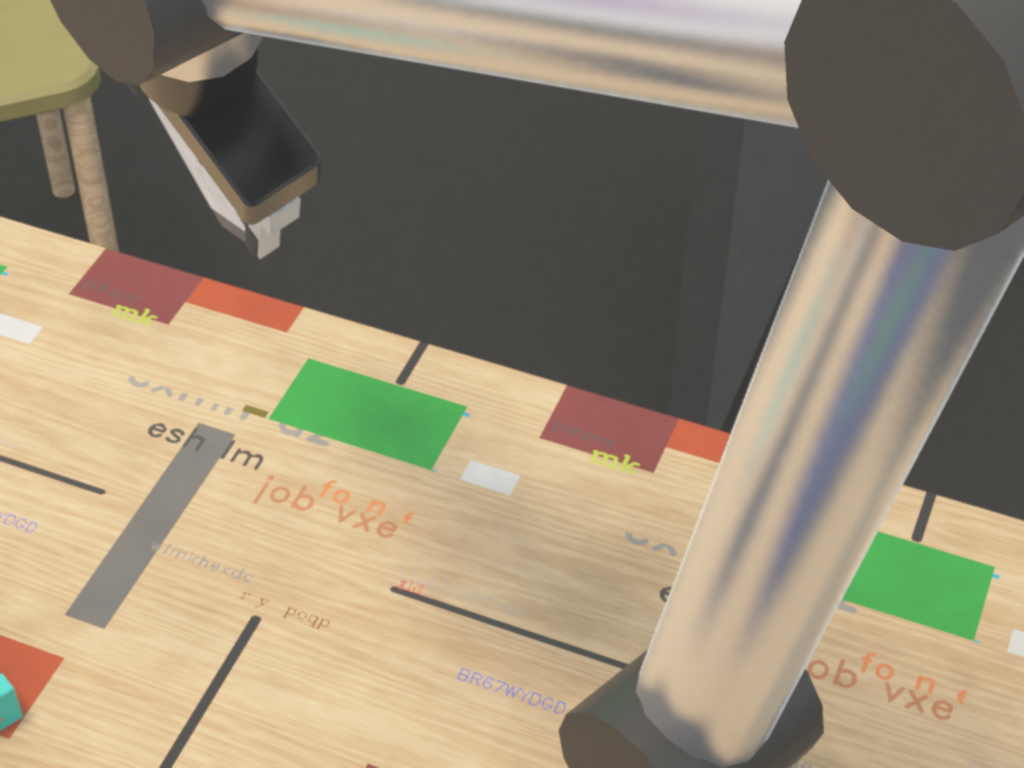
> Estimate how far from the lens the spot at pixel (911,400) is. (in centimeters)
65.0 cm
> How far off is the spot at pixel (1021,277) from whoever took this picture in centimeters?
236.7 cm
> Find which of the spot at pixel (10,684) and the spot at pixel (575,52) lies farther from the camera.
the spot at pixel (10,684)
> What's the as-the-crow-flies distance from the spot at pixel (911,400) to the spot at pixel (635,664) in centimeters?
30.8 cm
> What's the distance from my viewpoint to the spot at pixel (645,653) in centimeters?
92.8 cm
